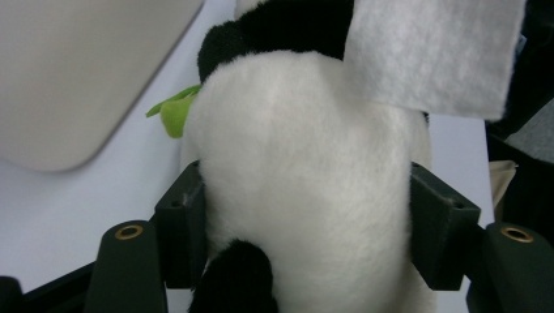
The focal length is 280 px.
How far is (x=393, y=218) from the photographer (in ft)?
0.27

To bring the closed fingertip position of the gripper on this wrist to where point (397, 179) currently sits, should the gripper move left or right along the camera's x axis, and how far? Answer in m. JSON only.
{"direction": "right", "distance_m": 0.025}

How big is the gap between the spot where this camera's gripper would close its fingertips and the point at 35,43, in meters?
0.16

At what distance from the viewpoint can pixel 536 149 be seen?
40.49 inches

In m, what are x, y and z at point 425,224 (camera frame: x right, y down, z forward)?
(0.041, 0.019, 0.078)

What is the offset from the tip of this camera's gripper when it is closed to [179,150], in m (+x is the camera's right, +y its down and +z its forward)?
(-0.087, -0.011, 0.114)

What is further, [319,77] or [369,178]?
[319,77]

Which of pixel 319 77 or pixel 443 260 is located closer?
pixel 443 260

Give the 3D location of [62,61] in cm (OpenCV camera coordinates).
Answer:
(-12.6, -5.6, 16.6)

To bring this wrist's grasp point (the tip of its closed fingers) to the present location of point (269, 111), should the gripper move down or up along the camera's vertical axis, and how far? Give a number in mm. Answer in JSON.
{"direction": "up", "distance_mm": 20}

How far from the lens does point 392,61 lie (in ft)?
0.33

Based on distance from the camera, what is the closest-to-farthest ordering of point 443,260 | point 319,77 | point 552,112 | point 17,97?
point 443,260
point 319,77
point 17,97
point 552,112

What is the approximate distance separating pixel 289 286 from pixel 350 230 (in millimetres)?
23

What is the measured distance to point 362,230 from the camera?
0.08 metres

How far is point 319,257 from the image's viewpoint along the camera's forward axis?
0.08 metres

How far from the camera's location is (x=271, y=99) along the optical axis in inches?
3.35

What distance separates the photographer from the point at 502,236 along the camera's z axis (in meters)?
0.06

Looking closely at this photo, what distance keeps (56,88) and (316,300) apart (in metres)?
0.19

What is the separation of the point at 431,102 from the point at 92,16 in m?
0.20

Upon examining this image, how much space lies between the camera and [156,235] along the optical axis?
2.51 inches

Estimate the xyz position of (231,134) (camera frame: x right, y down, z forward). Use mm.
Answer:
(-13, -6, 85)

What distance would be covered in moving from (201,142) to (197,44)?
21.8cm

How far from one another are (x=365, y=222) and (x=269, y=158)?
0.03 m

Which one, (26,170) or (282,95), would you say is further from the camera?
(26,170)

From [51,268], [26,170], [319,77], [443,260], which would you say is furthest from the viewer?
[26,170]

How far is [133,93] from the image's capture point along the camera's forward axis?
23.5 centimetres

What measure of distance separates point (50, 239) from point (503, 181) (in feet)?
1.48
